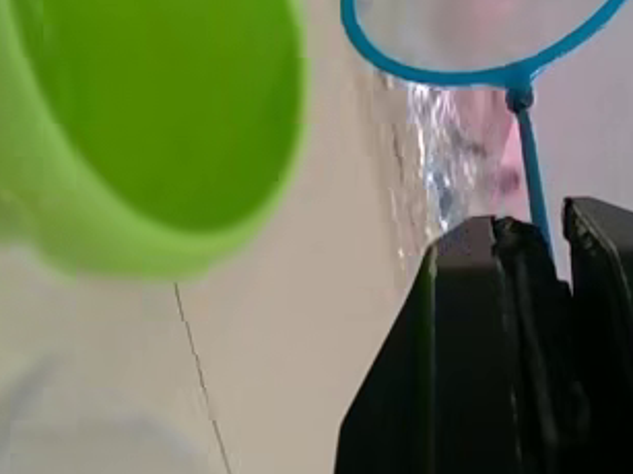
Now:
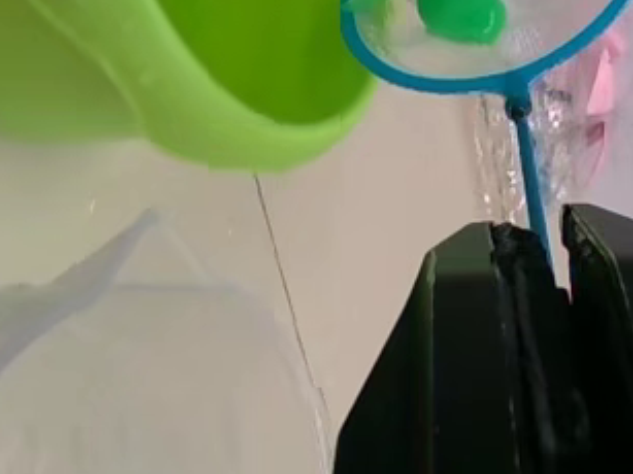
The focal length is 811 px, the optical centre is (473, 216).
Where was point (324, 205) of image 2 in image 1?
[238, 277]
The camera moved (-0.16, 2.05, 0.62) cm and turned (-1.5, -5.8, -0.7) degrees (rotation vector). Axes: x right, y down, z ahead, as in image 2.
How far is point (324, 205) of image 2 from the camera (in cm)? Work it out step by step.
In image 1: (238, 277)
Lens distortion: small
With the camera's turn undone = (238, 277) rotated by (1.5, 5.8, 0.7) degrees = (324, 252)
Shift in y = 252 - 205 = 47 px
Pixels from centre = 252 - 216 = 36 px
Depth = (focal length × move down - pixels from centre × move ahead) / shift = (811 × 2.05 - 36 × 0.62) / 47 = (1662.55 - 22.32) / 47 = 1640.23 / 47 = 34.9 cm
